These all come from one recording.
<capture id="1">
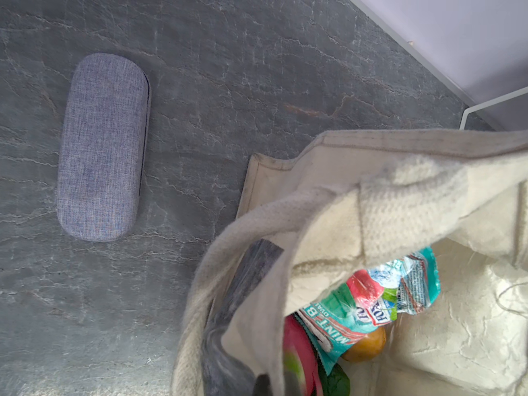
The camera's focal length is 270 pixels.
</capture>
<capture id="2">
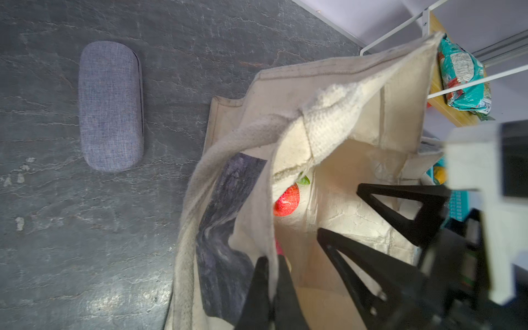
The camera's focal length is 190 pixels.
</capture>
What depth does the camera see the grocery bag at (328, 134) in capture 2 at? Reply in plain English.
Seen from the camera, the grocery bag at (328, 134) in capture 2 lies at a depth of 86 mm.

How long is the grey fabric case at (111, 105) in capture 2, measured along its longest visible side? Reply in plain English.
Measured along its longest side, the grey fabric case at (111, 105) in capture 2 is about 159 mm.

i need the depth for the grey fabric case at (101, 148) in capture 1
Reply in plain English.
Along the camera's viewing axis, the grey fabric case at (101, 148) in capture 1 is 238 mm out.

